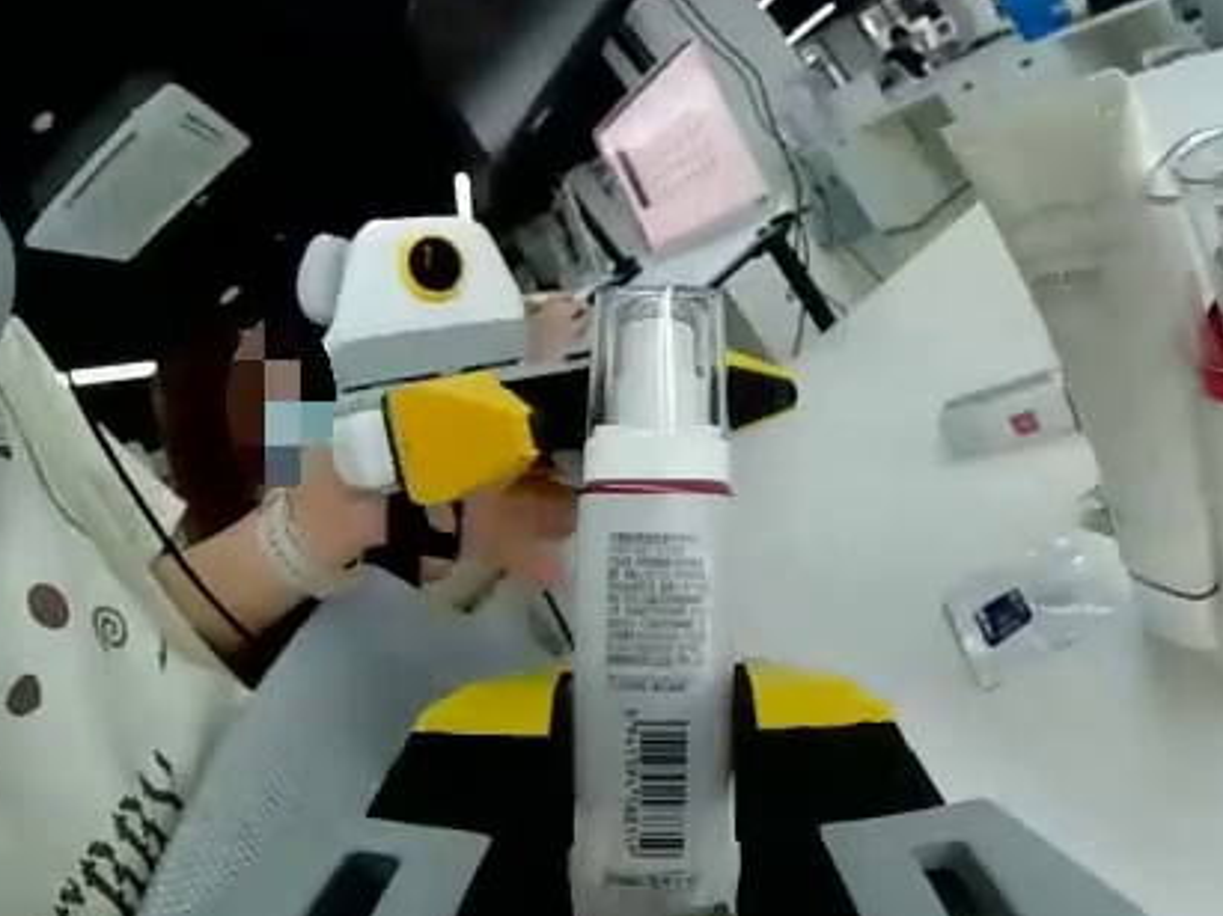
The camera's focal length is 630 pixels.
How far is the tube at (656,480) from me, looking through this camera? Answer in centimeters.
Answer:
10.7 cm
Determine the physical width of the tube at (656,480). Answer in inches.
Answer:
0.9 in
